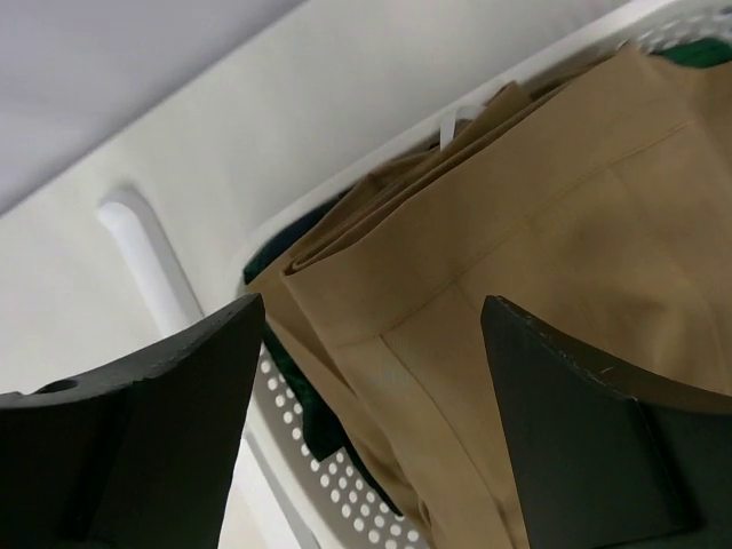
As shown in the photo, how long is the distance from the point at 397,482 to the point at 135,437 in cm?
23.7

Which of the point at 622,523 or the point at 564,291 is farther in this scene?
the point at 564,291

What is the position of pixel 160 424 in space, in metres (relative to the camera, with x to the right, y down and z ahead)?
(-0.038, 0.029, 0.076)

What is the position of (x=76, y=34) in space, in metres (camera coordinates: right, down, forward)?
(-0.162, -0.125, 0.235)

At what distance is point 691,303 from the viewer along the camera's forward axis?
22.8 centimetres

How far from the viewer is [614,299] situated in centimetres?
23.2

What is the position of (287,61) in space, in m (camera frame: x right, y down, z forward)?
(-0.068, -0.165, 0.350)

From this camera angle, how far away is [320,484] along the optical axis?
0.918 feet

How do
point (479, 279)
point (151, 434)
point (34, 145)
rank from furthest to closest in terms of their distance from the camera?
1. point (34, 145)
2. point (479, 279)
3. point (151, 434)

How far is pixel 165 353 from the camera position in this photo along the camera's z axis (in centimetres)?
8.7

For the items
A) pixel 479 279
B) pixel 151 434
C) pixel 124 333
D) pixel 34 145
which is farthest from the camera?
pixel 124 333

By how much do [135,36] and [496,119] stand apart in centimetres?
21.8

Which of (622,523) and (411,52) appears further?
(411,52)

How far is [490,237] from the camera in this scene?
0.232 meters

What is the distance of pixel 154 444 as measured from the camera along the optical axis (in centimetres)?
7.5

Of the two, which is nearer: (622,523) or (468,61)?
(622,523)

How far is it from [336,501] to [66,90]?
314 millimetres

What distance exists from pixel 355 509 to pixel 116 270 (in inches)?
11.62

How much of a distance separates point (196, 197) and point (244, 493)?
0.878ft

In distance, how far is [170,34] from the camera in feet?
0.874

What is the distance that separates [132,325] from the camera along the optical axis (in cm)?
38.9

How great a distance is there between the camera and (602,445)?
0.082 metres

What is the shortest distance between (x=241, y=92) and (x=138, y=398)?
338 mm
